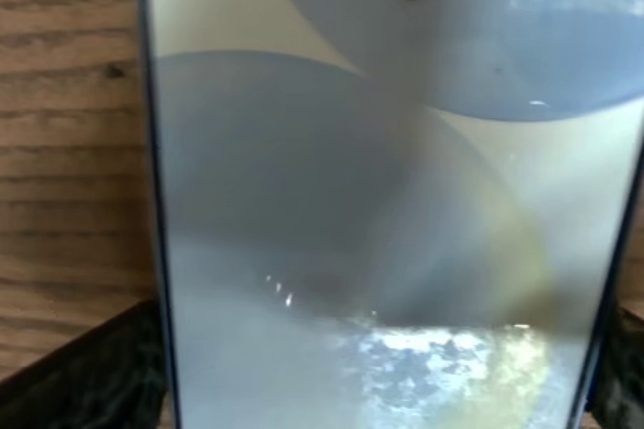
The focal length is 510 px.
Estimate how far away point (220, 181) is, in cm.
7.6
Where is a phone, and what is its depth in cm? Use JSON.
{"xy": [408, 89], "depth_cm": 7.0}
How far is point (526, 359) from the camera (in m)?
0.086
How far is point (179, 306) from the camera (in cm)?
8.3
